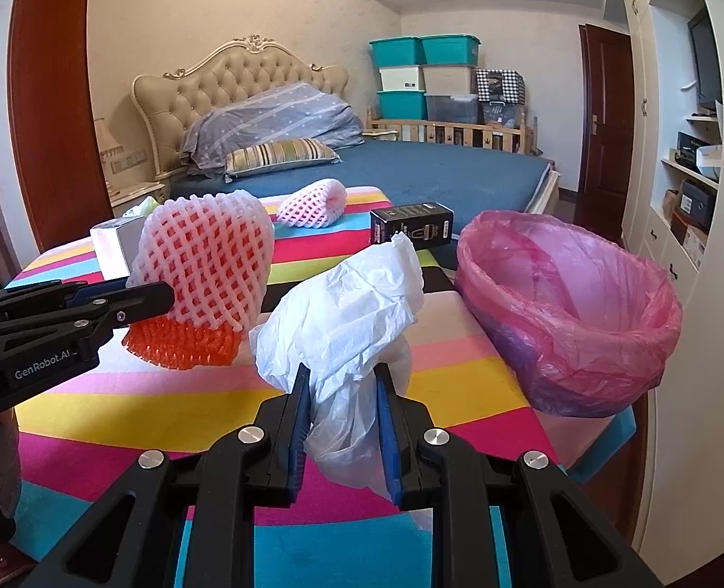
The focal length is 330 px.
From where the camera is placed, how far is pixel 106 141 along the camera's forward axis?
4.312ft

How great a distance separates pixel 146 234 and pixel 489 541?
8.13 inches

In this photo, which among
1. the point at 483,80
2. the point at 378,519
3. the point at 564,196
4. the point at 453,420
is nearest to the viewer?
the point at 378,519

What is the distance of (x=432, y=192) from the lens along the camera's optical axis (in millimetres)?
982

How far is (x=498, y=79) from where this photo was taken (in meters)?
2.39

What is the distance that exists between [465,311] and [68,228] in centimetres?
100.9

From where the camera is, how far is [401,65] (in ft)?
9.35

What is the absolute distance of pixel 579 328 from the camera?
0.17 m

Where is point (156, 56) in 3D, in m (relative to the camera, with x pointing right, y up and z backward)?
(-1.320, 1.580, -1.395)

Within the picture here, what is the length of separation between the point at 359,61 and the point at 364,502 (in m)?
3.82

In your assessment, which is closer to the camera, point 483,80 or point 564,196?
point 483,80

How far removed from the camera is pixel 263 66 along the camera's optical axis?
201.3cm

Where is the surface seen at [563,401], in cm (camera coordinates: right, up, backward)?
(13.2, -6.9, -17.4)

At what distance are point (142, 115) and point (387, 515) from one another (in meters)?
2.29

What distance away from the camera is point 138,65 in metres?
1.32

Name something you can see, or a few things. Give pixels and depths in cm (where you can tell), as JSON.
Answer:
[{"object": "pink-lined bin", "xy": [571, 316]}, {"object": "crumpled white plastic bag", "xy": [343, 316], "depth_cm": 10.6}, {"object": "black box", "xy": [413, 223], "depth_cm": 32.1}, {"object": "striped desk", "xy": [464, 390], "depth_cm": 18.4}]

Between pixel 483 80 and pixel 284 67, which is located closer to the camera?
pixel 284 67

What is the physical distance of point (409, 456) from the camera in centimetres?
7.4
